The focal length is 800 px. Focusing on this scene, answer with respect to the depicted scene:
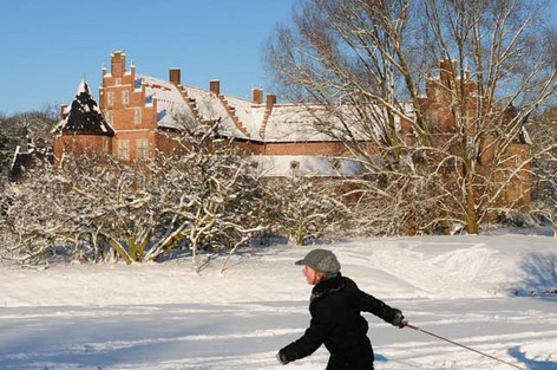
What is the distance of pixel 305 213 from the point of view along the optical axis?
29.3 m

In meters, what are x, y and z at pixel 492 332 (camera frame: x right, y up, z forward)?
(3.52, -2.43, 12.83)

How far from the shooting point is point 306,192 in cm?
2911

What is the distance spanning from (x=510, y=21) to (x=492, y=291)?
14.5 metres

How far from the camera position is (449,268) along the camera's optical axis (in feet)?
82.7

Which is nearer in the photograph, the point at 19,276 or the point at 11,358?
the point at 11,358

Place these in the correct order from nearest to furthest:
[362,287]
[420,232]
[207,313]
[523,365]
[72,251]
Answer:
1. [523,365]
2. [207,313]
3. [362,287]
4. [72,251]
5. [420,232]

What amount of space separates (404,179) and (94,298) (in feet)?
52.8

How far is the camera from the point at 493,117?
33.6m

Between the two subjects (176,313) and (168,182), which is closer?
(176,313)

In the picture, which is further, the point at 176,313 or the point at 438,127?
the point at 438,127

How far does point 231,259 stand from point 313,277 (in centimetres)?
1832

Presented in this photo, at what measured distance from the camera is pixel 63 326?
15421 millimetres

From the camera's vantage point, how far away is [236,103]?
70.8 meters

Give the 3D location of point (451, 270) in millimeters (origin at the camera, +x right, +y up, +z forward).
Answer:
(5522, -2710, 25122)

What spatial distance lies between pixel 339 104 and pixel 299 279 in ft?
47.0

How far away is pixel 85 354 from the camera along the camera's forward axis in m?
11.9

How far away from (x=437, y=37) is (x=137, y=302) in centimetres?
1931

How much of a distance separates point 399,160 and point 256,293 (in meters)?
14.2

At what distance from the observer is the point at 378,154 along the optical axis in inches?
1373

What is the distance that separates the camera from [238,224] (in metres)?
24.9

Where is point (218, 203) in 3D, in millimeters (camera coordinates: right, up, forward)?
(-1694, -559, 23550)

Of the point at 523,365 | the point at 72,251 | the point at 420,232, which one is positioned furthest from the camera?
the point at 420,232
